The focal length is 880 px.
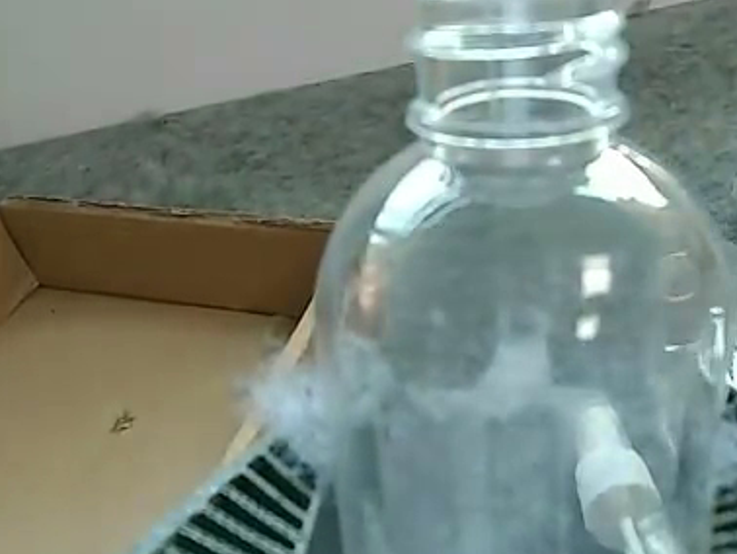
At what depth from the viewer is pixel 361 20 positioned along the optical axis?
0.442 meters

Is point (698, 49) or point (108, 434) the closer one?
point (108, 434)

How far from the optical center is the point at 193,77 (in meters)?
0.446

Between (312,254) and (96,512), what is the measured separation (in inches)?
3.98

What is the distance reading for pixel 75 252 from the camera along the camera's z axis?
331 millimetres

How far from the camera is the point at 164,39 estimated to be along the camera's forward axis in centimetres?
43.3

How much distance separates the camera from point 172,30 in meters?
0.431

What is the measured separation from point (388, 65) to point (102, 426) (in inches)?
9.89

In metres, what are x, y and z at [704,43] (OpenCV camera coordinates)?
(0.164, -0.114, 0.423)

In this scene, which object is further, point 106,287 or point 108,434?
point 106,287

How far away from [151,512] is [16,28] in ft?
0.867

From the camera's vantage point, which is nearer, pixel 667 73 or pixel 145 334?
pixel 145 334

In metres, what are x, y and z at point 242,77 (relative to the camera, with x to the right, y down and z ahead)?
(-0.064, -0.101, 0.450)

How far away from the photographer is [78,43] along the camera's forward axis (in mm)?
428

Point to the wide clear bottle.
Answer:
[511,256]

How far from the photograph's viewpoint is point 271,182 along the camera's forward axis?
390 mm

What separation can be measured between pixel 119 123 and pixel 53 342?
0.542 feet

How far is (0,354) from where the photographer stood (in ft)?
1.057
